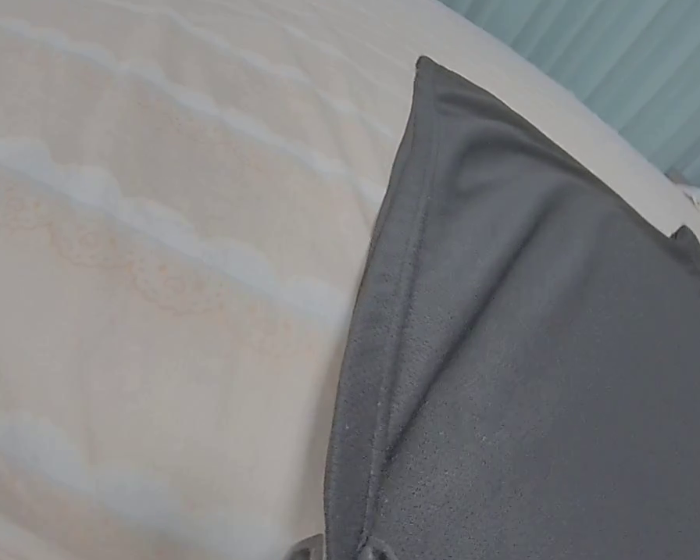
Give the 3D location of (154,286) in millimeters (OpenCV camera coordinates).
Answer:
(-55, 1, 108)

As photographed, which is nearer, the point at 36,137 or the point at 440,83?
the point at 36,137

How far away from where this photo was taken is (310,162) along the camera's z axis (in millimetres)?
183

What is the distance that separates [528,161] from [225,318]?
0.927 ft

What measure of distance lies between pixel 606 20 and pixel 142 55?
174.9cm

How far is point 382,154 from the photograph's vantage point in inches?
8.70

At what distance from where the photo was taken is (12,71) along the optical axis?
0.443ft

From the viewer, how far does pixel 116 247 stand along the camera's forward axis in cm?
10.9

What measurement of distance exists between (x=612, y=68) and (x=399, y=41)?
4.784 feet

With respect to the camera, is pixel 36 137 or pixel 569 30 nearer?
pixel 36 137

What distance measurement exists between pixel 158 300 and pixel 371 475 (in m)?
0.077

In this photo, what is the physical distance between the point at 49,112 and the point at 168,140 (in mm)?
49

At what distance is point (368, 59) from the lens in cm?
32.8

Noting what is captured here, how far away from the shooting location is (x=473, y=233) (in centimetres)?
20.3

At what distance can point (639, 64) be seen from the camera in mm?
1315

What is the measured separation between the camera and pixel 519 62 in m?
0.949

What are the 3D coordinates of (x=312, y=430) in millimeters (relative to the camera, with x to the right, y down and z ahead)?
(-10, 41, 105)

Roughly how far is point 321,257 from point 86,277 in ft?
0.259

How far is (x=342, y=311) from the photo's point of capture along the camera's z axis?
0.137 meters

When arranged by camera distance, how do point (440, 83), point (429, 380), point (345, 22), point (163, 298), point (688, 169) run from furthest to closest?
1. point (688, 169)
2. point (345, 22)
3. point (440, 83)
4. point (429, 380)
5. point (163, 298)

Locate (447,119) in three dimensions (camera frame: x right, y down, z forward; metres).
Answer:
(0.069, -0.116, 0.283)

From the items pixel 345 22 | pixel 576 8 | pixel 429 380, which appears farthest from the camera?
pixel 576 8

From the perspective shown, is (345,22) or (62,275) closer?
(62,275)
